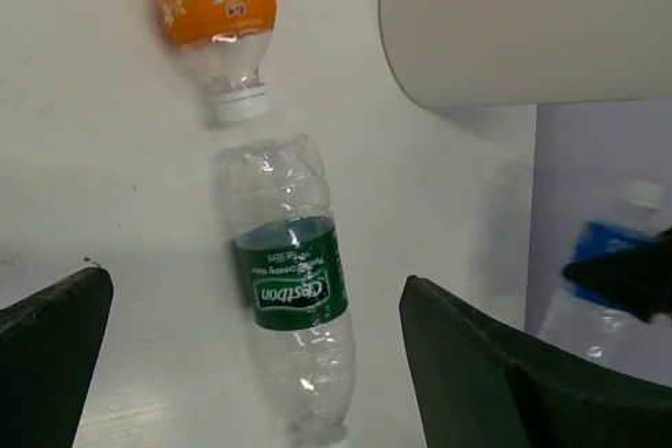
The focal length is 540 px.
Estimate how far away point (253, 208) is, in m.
0.321
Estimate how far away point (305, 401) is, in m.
0.355
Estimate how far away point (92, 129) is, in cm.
28.2
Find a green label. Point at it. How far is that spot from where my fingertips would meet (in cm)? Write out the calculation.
Where the fingertips would meet: pixel (252, 285), depth ≈ 14.9 cm
Green label: pixel (294, 282), depth ≈ 32.0 cm
Forward = object depth - fingertip depth = 32.0 - 14.9 = 17.1 cm
Right of the fingertips ≈ 1.8 cm
Down from the fingertips ≈ 1.7 cm
Total distance = √(forward² + right² + down²) = √(17.1² + 1.8² + 1.7²) = 17.3 cm
